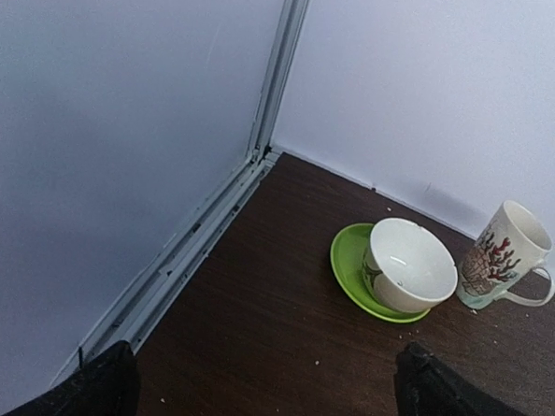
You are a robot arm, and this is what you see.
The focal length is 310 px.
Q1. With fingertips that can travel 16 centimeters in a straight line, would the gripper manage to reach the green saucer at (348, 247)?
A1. No.

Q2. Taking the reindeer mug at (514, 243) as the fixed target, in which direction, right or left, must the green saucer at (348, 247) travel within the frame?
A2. Right.

